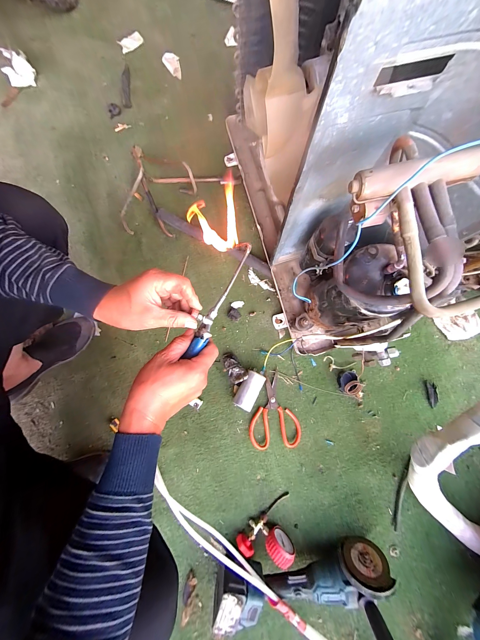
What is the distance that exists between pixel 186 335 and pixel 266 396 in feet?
1.104

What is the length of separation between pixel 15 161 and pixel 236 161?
76.6 cm

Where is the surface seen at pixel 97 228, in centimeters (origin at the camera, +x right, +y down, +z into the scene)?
(-44.6, -28.6, 70.6)

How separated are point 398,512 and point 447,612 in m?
0.236

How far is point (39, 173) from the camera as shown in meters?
0.750

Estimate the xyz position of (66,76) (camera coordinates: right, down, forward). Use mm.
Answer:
(-617, -864, 801)

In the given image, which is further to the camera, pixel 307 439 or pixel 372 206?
pixel 307 439

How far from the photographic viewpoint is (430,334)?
0.631 meters

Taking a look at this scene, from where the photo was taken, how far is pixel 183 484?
57.5 cm

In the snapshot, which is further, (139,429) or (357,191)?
(139,429)

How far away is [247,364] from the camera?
0.611 meters

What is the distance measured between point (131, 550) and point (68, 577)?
0.054m

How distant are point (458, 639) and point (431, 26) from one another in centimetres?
107.0

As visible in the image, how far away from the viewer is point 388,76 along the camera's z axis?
210mm

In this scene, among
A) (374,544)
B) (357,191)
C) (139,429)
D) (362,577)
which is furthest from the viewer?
(374,544)

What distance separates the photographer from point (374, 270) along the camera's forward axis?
363mm

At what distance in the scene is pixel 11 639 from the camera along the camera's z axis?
0.769ft

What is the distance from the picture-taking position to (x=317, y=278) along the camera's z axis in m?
0.559

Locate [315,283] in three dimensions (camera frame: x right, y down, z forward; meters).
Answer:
(0.187, -0.091, 0.561)

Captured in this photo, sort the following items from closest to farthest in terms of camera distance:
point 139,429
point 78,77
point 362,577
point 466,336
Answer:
point 139,429 → point 362,577 → point 466,336 → point 78,77

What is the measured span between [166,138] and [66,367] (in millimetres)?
798

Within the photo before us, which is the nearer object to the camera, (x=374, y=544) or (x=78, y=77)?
(x=374, y=544)

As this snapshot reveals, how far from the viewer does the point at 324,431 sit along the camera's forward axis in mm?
586
